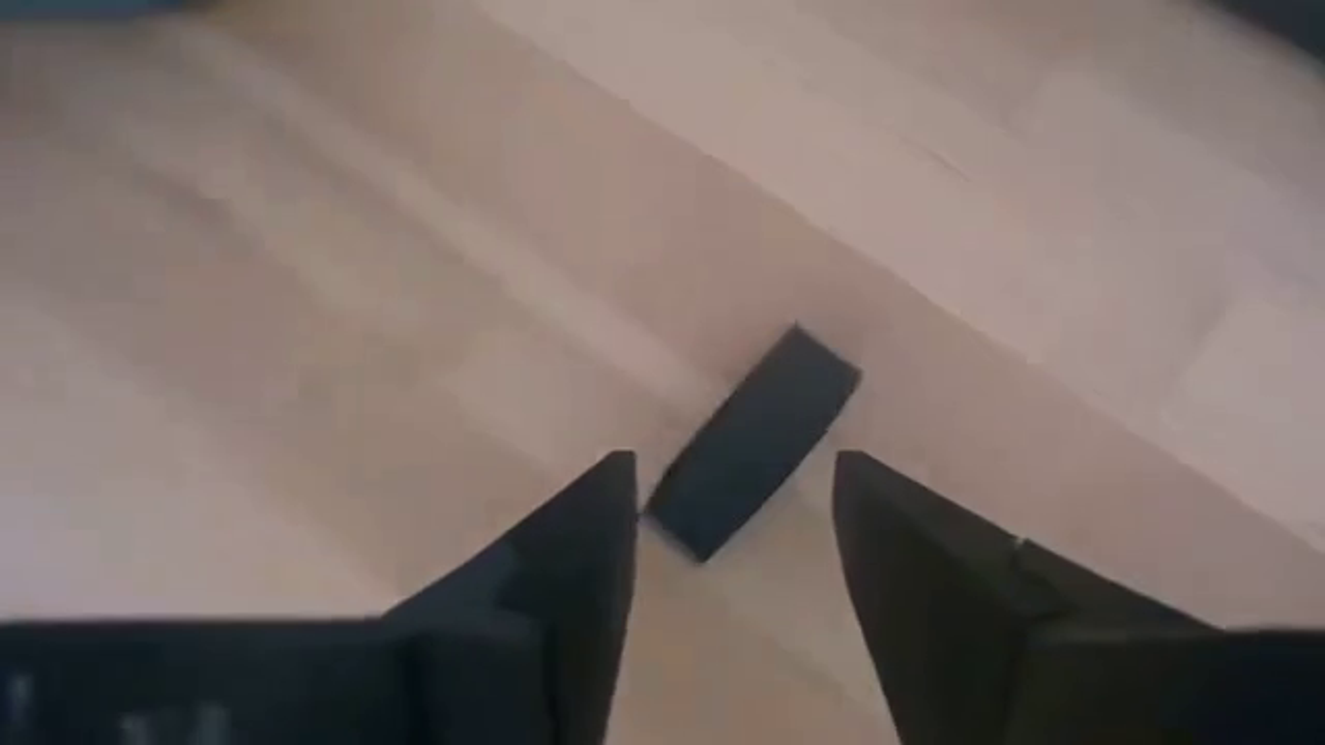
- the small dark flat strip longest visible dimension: 59mm.
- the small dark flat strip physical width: 22mm.
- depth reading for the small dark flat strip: 159mm.
